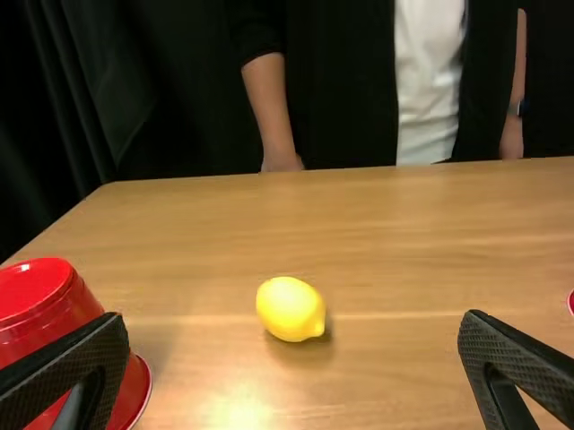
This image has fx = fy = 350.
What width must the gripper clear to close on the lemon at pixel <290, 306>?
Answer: The lemon at pixel <290, 306>: about 5.6 cm.
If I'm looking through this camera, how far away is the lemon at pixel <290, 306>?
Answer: Depth: 27.5 cm.
